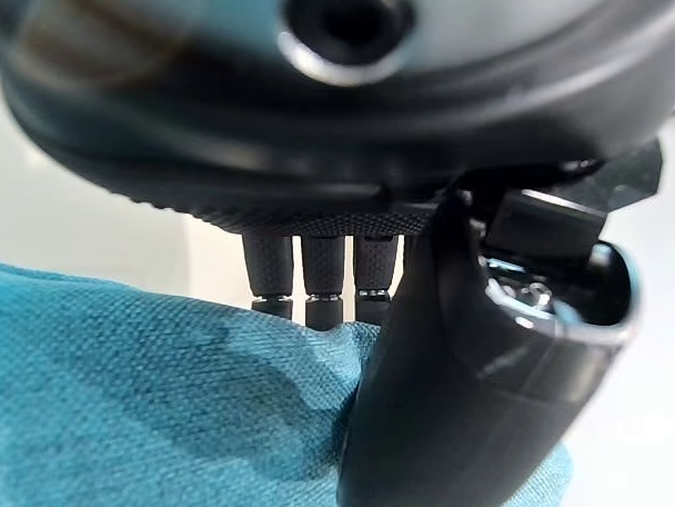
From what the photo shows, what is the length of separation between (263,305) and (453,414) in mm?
94

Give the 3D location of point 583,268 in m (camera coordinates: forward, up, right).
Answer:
(0.062, -0.003, 0.047)

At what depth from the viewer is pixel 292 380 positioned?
88 mm

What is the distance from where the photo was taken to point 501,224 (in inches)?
2.43

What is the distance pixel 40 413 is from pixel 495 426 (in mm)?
98

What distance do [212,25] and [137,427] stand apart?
87 mm

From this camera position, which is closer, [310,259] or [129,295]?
[129,295]

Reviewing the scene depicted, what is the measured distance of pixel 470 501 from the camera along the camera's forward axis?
0.072 meters

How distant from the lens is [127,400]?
84 mm

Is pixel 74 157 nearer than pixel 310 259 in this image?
Yes

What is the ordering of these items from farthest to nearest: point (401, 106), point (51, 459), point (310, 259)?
point (310, 259)
point (51, 459)
point (401, 106)

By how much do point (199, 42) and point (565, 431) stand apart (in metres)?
0.092

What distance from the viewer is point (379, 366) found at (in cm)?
7.6

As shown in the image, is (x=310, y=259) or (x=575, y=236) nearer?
(x=575, y=236)

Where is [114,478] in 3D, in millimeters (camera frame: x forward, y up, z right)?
(80, -54, -53)

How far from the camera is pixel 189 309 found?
0.294 ft

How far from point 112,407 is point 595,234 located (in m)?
0.112

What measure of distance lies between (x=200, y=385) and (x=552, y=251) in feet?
0.286

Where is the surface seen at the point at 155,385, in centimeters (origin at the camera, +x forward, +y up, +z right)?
(8.6, -3.3, -4.6)

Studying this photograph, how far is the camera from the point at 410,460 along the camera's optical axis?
7.0cm

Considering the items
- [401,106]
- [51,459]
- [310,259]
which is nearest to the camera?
[401,106]

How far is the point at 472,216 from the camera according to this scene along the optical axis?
0.064 metres

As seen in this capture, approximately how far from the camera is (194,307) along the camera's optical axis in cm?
9.0
